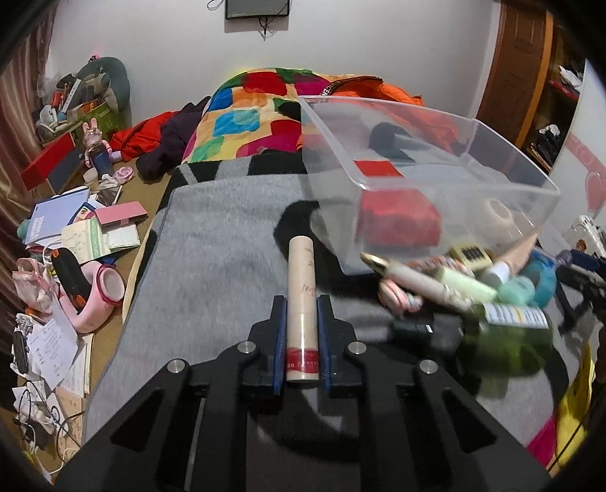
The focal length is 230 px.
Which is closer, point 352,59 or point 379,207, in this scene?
point 379,207

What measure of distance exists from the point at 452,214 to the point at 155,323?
0.19m

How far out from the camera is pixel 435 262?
133mm

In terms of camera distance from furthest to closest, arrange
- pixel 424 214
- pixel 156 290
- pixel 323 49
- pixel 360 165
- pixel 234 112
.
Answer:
pixel 323 49 > pixel 234 112 > pixel 360 165 > pixel 156 290 > pixel 424 214

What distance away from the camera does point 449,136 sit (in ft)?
0.78

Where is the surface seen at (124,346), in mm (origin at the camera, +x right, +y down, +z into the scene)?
(-115, 66, 106)

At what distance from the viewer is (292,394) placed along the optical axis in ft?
0.31

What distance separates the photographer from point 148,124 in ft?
2.64

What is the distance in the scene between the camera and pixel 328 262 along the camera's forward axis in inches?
5.94

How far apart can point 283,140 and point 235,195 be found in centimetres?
30.7

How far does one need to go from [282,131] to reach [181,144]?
1.342ft

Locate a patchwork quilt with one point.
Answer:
(250,113)

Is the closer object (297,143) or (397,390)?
(397,390)

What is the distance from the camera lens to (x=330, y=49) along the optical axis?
1.21 metres

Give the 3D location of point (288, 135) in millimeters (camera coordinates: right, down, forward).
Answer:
(-34, -238, 468)

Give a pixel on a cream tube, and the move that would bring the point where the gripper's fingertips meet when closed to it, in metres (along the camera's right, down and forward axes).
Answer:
(302, 302), offset (0.000, -0.006, -0.017)

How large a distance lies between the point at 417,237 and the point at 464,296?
0.05m

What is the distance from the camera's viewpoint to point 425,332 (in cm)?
9.9

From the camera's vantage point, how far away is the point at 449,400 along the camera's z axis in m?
0.05
